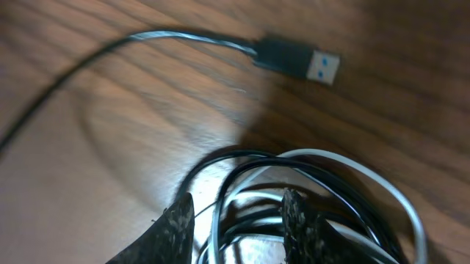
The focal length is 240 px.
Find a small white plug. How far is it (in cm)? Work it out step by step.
Location: (324, 67)
Opposite edges: (319, 81), (327, 53)
Span in pixels = sqrt((327 - 319)**2 + (81 - 53)**2) = 29 px
Real span ~ 1.4 cm
Depth = focal length * real span / span in pixels = 240 * 1.4 / 29 = 11.6 cm
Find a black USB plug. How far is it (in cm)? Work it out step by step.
Location: (291, 58)
Opposite edges: (254, 49), (336, 69)
Span in pixels = sqrt((336 - 254)**2 + (69 - 49)**2) = 84 px
Real span ~ 4.1 cm
Depth = focal length * real span / span in pixels = 240 * 4.1 / 84 = 11.7 cm
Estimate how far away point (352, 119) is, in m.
0.116
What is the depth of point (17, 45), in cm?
15.0
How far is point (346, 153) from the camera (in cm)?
11.8
